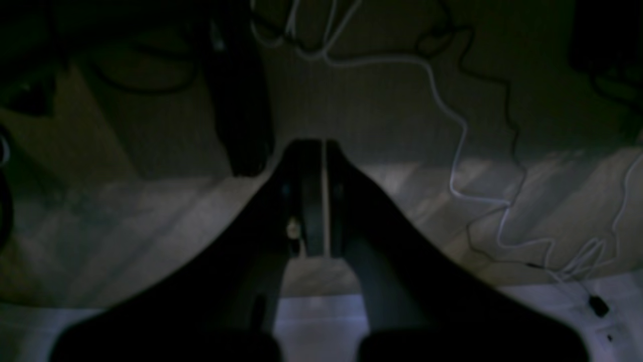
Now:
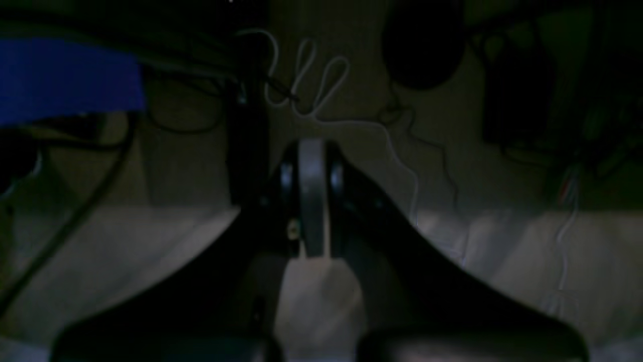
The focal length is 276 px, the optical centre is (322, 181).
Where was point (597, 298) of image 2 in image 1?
out of view
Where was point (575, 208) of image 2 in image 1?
out of view
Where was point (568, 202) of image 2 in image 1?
out of view
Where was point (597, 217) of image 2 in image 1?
out of view
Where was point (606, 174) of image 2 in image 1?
out of view
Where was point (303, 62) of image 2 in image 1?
out of view
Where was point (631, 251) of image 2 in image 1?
out of view
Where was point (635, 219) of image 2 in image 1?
out of view
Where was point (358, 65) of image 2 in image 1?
out of view
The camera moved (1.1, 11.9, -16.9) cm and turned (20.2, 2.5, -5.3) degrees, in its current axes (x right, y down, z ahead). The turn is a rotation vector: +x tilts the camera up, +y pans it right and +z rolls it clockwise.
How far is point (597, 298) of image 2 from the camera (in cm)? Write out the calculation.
Same point in image 1: out of view, so can't triangulate
Depth by eye ≈ 81.0 cm
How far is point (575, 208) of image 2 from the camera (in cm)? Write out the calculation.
Same point in image 1: out of view, so can't triangulate
Depth by eye ≈ 72.2 cm
